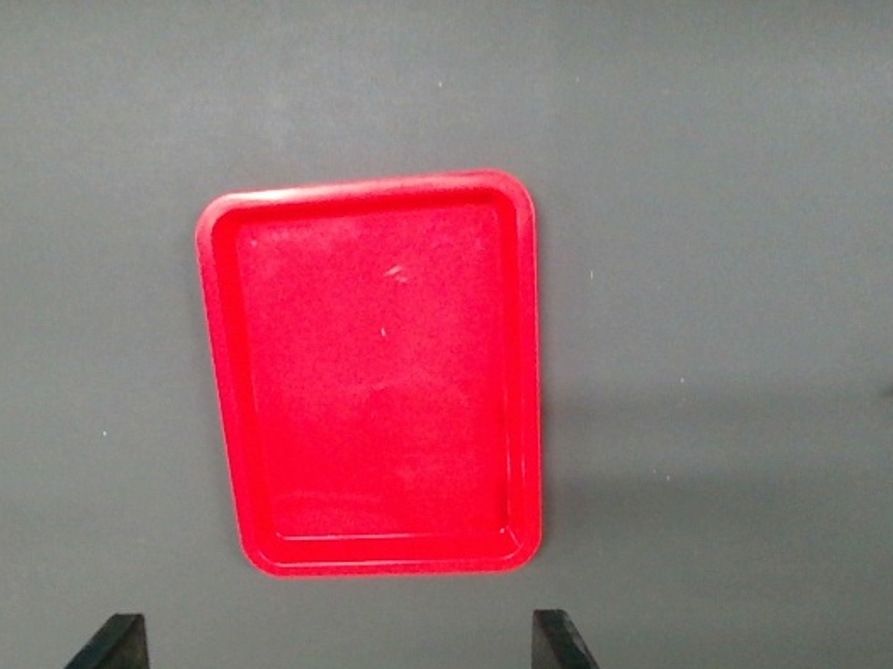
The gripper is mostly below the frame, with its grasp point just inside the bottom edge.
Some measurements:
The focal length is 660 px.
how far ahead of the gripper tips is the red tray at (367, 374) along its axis 404 mm
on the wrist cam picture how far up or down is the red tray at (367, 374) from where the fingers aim up by 54 mm
